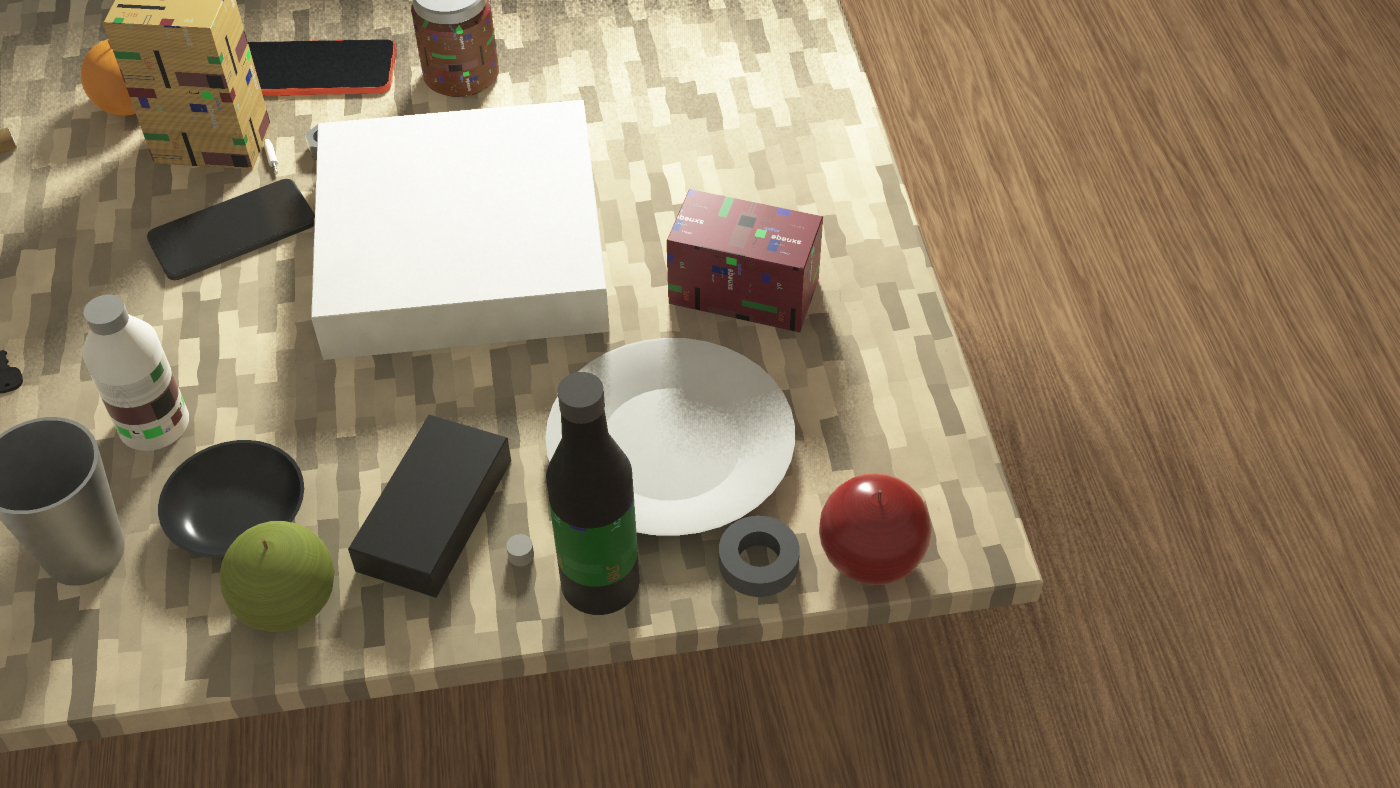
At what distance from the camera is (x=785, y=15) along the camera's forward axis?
1661 millimetres

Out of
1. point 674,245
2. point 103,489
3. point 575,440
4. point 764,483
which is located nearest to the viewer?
point 575,440

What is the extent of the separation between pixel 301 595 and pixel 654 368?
353 millimetres

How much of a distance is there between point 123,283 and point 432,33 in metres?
0.36

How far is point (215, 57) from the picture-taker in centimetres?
141.9

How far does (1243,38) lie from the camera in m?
2.61

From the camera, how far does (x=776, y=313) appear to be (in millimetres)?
1378

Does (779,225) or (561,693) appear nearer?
(779,225)

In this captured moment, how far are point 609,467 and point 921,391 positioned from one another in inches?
13.96

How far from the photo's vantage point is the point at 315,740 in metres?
1.84

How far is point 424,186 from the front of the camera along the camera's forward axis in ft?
4.68

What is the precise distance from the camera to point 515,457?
1.31 m

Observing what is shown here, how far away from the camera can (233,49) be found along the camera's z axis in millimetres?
1451

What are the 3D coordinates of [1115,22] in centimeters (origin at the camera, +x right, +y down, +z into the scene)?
(67.7, -60.5, 263.5)

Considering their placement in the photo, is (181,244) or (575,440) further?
(181,244)

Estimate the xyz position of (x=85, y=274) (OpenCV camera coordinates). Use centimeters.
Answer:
(-54.6, -10.6, 143.9)

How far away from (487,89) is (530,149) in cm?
16.7

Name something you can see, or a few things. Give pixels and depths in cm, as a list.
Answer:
- cup [43,478]: 122.4 cm
- key [8,375]: 136.1 cm
